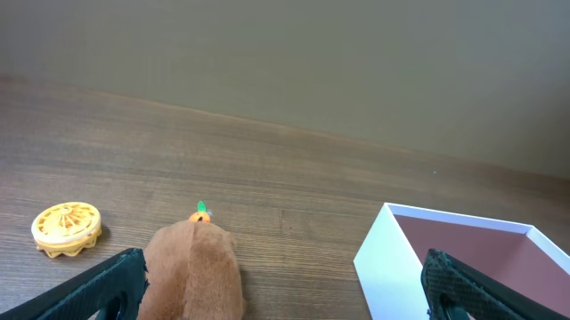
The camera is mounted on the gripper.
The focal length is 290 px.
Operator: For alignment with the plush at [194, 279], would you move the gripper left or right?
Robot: left
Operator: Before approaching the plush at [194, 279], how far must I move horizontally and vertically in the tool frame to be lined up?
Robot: Left: 5.9 centimeters, down: 7.9 centimeters.
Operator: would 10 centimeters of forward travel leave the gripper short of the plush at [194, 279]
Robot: No.
